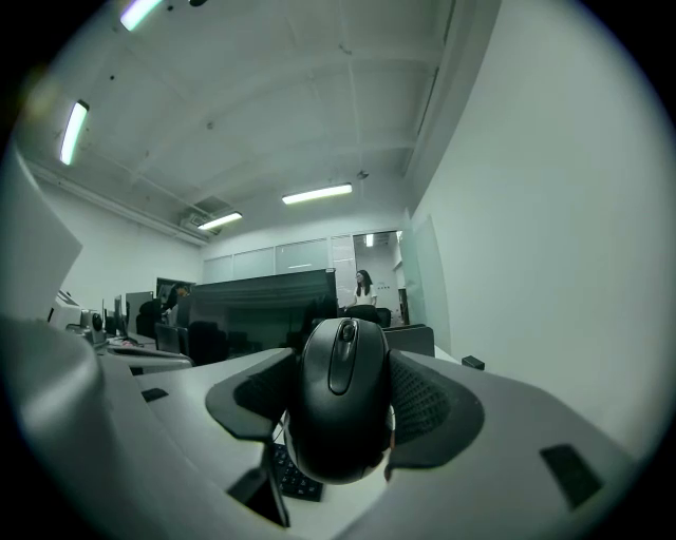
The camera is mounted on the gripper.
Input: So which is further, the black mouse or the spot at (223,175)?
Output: For the black mouse versus the spot at (223,175), the deeper object is the spot at (223,175).
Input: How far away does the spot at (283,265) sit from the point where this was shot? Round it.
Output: The distance between the lens and the spot at (283,265) is 3.5 m.
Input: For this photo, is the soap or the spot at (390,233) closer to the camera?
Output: I can't spot any soap.
